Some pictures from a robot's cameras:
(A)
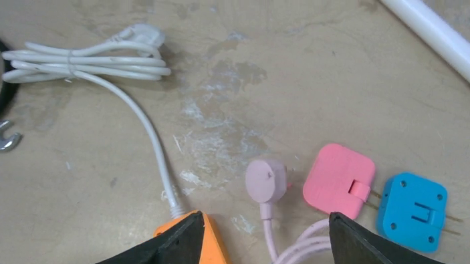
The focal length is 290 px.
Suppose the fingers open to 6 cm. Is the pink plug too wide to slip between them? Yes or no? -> No.
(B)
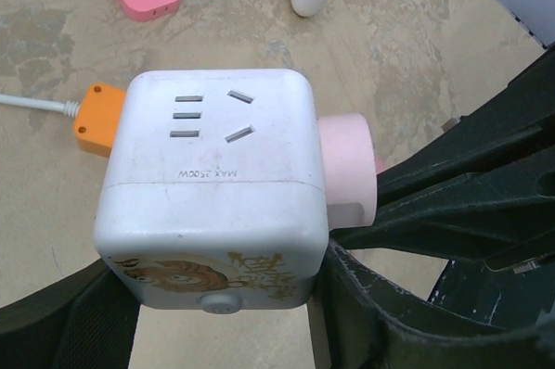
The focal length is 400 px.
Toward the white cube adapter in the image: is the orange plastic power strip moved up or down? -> Down.
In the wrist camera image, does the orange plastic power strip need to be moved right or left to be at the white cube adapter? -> Right.
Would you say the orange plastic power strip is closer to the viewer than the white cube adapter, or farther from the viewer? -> Farther.
